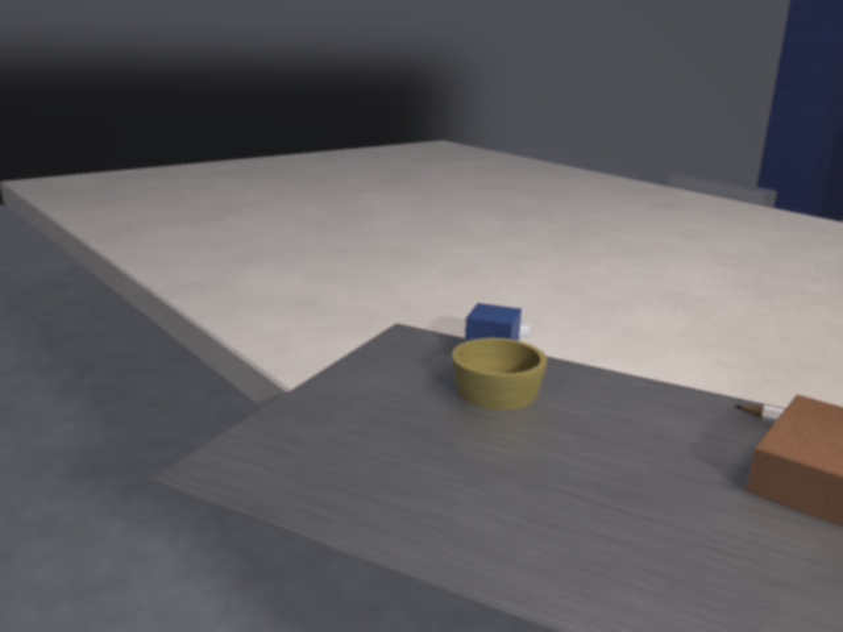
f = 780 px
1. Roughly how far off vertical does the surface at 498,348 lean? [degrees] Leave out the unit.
9
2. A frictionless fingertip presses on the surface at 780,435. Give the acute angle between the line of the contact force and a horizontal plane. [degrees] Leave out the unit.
90
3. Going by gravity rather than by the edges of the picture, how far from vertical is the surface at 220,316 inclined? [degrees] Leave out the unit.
90
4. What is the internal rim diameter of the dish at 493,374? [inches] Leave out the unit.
2
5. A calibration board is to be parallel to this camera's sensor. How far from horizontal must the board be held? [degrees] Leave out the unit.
69
